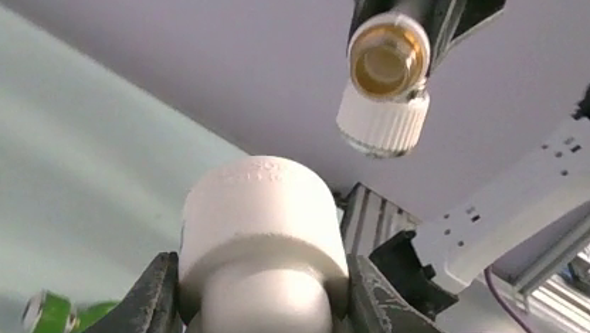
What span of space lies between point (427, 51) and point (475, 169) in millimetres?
722

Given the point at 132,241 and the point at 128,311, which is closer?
the point at 128,311

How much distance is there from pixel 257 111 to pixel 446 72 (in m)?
0.279

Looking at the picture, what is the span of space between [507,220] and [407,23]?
1.243 feet

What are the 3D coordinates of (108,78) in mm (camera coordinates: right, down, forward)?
(-256, -120, 835)

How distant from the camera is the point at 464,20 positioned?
0.866ft

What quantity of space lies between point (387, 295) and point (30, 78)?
73.6 cm

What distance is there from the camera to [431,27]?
22.6 centimetres

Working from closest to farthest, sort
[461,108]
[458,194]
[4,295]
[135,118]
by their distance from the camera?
[4,295], [135,118], [461,108], [458,194]

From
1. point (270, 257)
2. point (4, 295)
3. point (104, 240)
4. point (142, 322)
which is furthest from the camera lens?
point (104, 240)

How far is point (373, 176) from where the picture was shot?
3.085 feet

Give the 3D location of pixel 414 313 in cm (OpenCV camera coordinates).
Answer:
(2.0, 2.5, 10.3)

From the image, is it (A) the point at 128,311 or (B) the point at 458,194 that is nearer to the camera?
(A) the point at 128,311

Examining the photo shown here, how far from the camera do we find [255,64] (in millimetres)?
889

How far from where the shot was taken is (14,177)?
620 millimetres

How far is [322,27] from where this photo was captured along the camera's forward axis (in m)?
0.843

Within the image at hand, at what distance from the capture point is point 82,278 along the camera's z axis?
1.866ft

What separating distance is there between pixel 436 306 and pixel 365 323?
0.507 metres

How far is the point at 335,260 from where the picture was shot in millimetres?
121

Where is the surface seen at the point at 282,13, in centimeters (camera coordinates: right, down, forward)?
(-1.7, -20.9, 84.5)

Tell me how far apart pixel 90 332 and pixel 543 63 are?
81.3cm

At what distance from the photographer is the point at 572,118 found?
53.9 cm

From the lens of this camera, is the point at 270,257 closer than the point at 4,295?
Yes
